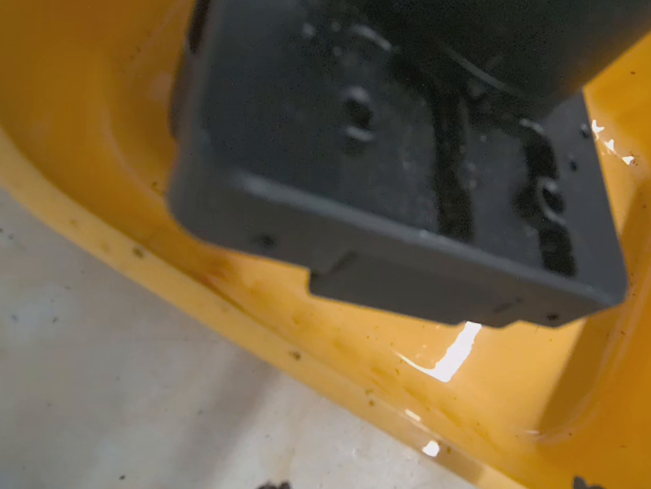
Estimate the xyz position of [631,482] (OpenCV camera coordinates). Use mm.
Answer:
(107, 78, 151)

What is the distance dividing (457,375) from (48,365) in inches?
4.99

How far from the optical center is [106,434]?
14.8cm

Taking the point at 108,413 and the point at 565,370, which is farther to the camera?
the point at 565,370

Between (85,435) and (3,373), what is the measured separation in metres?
0.03

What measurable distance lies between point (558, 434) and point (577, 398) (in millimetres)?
16

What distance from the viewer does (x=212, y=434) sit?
6.06 inches

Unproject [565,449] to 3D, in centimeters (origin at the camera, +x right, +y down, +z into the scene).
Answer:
(9.6, 7.6, 17.5)

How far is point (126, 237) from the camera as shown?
0.09 m

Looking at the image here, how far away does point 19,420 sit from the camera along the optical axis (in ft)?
0.47

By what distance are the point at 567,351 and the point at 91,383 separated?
16.8 cm

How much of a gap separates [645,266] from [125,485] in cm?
21.1

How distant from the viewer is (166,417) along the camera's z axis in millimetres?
152

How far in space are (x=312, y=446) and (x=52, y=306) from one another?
0.280 feet

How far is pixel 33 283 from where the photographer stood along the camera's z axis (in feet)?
0.48

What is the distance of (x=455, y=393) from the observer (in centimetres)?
16.9

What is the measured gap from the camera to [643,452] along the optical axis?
155mm

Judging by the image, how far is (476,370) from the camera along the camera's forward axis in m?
0.17

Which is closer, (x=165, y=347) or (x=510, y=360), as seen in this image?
(x=165, y=347)

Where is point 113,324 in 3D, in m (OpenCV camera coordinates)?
(-0.058, 0.021, 0.149)
